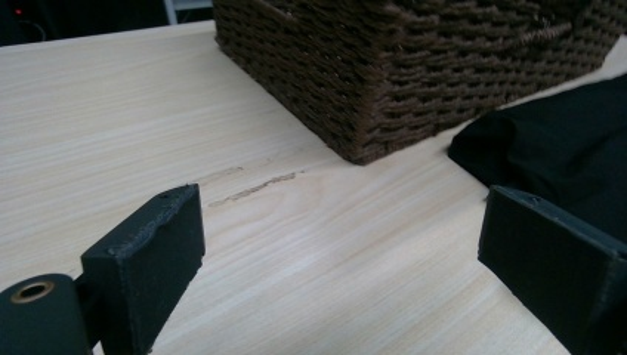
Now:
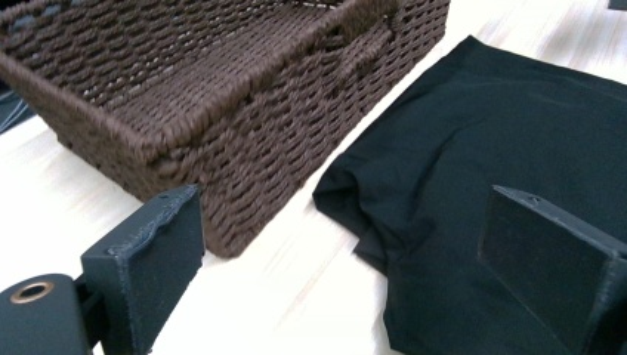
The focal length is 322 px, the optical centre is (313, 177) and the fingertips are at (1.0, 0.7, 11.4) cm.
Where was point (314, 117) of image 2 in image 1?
[482, 65]
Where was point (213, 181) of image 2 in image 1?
[396, 62]
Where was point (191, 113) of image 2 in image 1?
out of view
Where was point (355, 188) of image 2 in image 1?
[509, 139]
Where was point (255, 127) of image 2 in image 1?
[449, 32]
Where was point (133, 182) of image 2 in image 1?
[287, 74]
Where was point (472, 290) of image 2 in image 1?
out of view
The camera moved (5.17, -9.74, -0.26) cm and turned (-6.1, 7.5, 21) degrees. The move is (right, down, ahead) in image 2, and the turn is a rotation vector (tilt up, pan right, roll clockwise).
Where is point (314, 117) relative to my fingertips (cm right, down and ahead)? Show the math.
Same point in image 1: (482, 65)
Lens distortion: small
Without the rotation = (482, 65) rotated by (6.1, -7.5, -21) degrees = (383, -14)
Parallax in y = -14 - 117 = -131 px
Pixels from centre = -14 - 177 = -191 px
Depth = (focal length * move down - pixels from centre * move ahead) / parallax = (322 * (-9.74) - (-191) * (-0.26)) / (-131) = (-3136.28 - 49.66) / (-131) = -3185.94 / (-131) = 24.3 cm
Right of the camera = (x - centre x) * depth / focal length = (314 - 313) * 24.3 / 322 = 0.1 cm
Down from the camera = (y - centre y) * depth / focal length = (117 - 177) * 24.3 / 322 = -4.5 cm
From the fingertips = (right, down, depth) - fingertips = (0.1, -4.5, 24.3) - (1.0, 0.7, 11.4) = (-0.9, -5.2, 12.9) cm
Between the fingers? no
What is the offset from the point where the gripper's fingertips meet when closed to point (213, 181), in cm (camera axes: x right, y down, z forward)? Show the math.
Same point in image 1: (396, 62)
Lens distortion: small
Without the rotation = (396, 62) rotated by (6.1, -7.5, -21) degrees = (302, 9)
Parallax in y = 9 - 181 = -172 px
Pixels from centre = 9 - 177 = -168 px
Depth = (focal length * move down - pixels from centre * move ahead) / parallax = (322 * (-9.74) - (-168) * (-0.26)) / (-172) = (-3136.28 - 43.68) / (-172) = -3179.96 / (-172) = 18.5 cm
Right of the camera = (x - centre x) * depth / focal length = (213 - 313) * 18.5 / 322 = -5.7 cm
Down from the camera = (y - centre y) * depth / focal length = (181 - 177) * 18.5 / 322 = 0.2 cm
From the fingertips = (right, down, depth) - fingertips = (-5.7, 0.2, 18.5) - (1.0, 0.7, 11.4) = (-6.7, -0.5, 7.1) cm
Between the fingers? no
